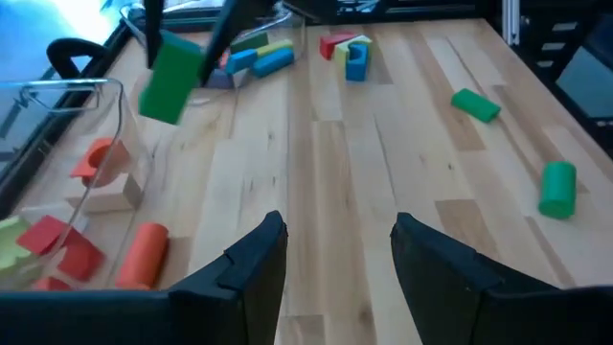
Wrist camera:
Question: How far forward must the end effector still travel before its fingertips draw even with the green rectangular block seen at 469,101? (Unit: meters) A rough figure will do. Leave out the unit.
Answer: 0.35

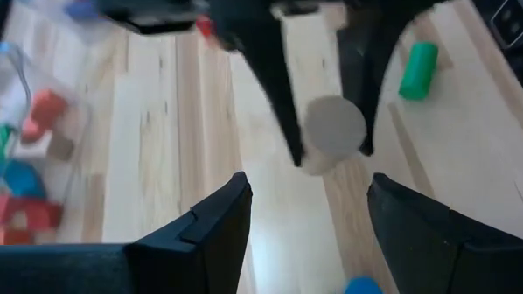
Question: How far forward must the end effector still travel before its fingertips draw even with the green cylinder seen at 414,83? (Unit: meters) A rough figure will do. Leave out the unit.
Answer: 0.20

